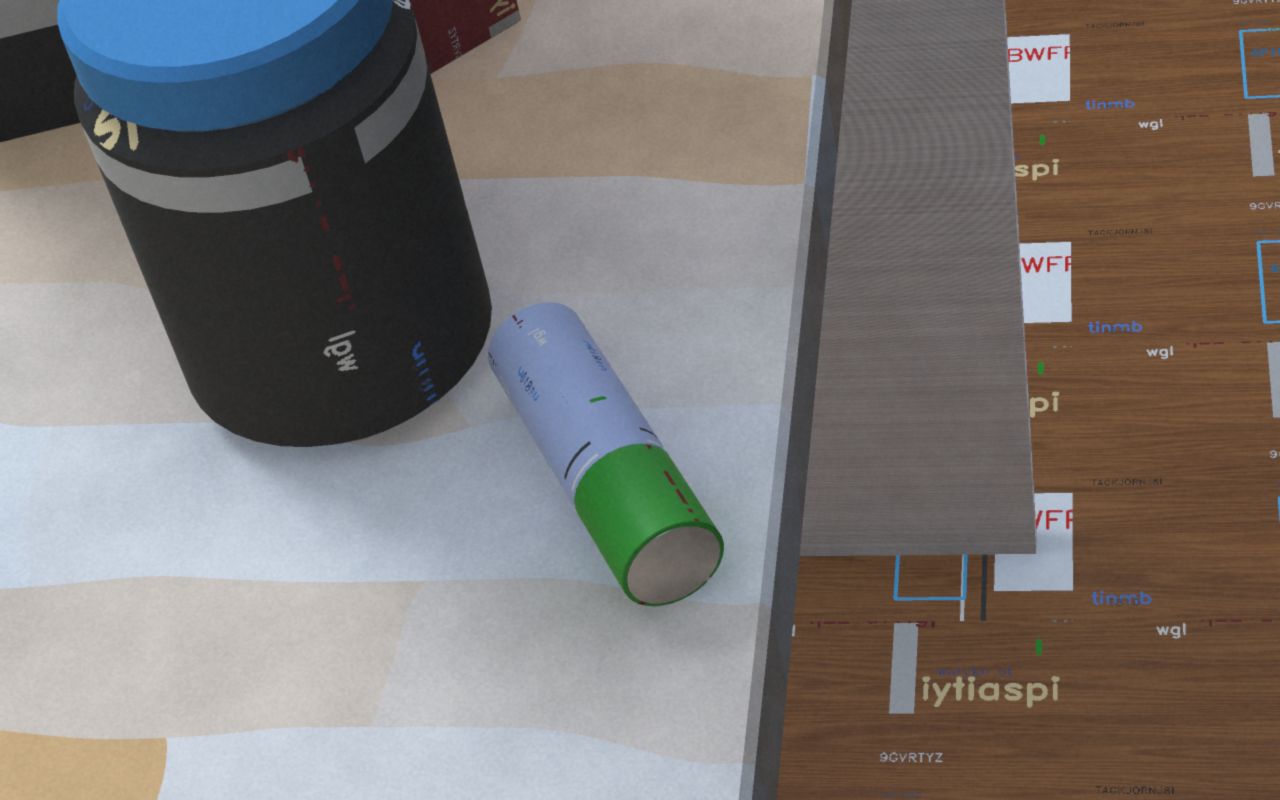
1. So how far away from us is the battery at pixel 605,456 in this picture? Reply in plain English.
The scene depth at the battery at pixel 605,456 is 0.461 metres.
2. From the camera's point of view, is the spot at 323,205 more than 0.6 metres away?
no
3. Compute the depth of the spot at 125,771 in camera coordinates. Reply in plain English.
The range from the camera to the spot at 125,771 is 0.452 metres.
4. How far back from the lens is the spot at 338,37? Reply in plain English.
The distance between the camera and the spot at 338,37 comes out to 0.440 metres.
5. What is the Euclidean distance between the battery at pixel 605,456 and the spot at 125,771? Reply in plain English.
Straight-line distance, the battery at pixel 605,456 to the spot at 125,771: 0.107 metres.
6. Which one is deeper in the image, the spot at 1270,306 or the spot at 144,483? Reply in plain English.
In this photo, of the spot at 144,483 and the spot at 1270,306, the more distant one is the spot at 1270,306.
